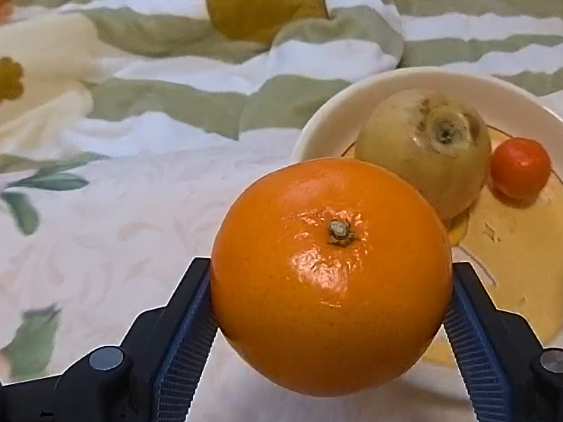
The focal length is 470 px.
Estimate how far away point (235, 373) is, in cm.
20.0
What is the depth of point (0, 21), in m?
0.570
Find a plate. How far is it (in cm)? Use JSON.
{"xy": [507, 108], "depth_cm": 29.4}
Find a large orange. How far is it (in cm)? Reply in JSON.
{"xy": [330, 266], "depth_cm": 8.7}
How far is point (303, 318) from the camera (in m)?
0.084
